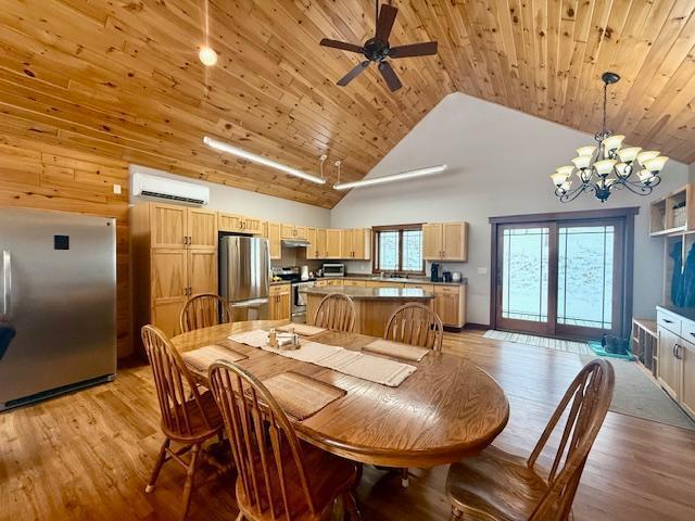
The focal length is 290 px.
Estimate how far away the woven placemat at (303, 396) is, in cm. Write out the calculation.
Edges: (269, 393), (345, 393)
Physical size ≈ 34.5 cm
Size in pixels = 345 - 269 = 76 px
Depth = focal length * physical size / size in pixels = 290 * 34.5 / 76 = 131.6 cm
